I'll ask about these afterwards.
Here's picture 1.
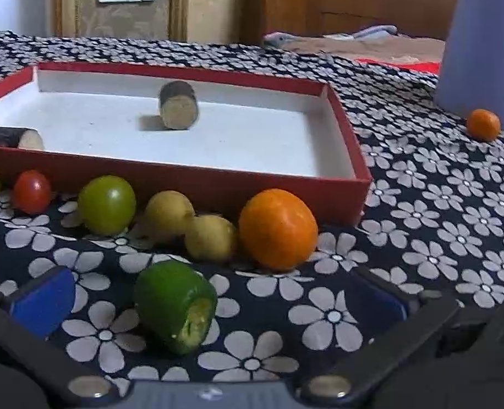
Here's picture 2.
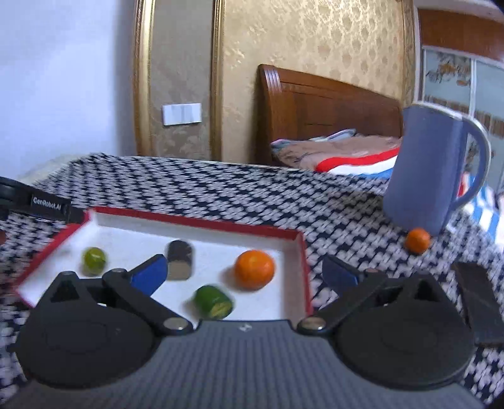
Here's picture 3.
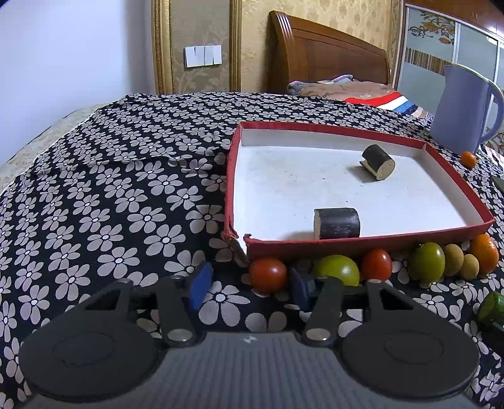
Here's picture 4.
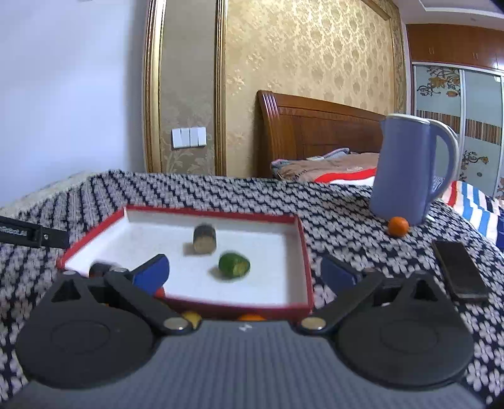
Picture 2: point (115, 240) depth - 30.1 cm
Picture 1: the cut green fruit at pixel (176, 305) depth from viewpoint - 14.4 cm
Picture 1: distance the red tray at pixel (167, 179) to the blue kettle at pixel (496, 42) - 47.0 cm
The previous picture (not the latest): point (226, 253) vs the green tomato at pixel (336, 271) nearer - The green tomato at pixel (336, 271)
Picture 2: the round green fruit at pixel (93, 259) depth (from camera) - 22.9 cm
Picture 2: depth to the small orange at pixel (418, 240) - 28.7 cm
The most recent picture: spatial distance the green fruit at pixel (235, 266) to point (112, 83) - 108.9 cm
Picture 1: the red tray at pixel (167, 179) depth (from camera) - 23.4 cm
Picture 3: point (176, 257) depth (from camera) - 17.6 cm
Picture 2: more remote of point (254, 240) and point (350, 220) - Point (350, 220)
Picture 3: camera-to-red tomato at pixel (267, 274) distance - 14.9 cm
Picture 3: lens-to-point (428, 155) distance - 30.2 cm
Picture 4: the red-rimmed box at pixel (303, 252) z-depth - 29.5 cm
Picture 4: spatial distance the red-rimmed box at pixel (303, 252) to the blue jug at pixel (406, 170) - 31.2 cm
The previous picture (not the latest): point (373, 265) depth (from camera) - 15.6 cm
